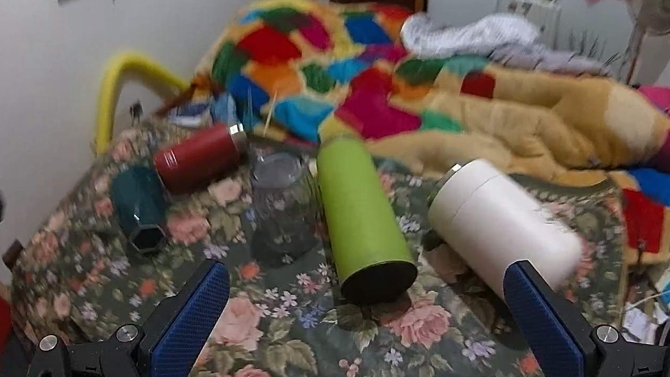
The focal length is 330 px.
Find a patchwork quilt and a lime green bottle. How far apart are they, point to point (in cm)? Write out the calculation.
Patchwork quilt: at (427, 97), depth ≈ 71.2 cm
Lime green bottle: at (365, 216), depth ≈ 28.0 cm
Offset in the image plane ≈ 24.9 cm
Depth offset = 71.2 - 28.0 = 43.2 cm
Straight-line distance = √(offset in the image plane² + depth offset²) = √(24.9² + 43.2²) = 49.9 cm
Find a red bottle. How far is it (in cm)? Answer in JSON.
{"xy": [196, 158], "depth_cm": 37.8}
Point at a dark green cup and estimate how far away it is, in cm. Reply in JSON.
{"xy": [139, 207], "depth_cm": 30.1}
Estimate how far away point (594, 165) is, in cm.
52.7
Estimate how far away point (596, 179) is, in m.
0.482
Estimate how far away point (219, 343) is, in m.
0.248
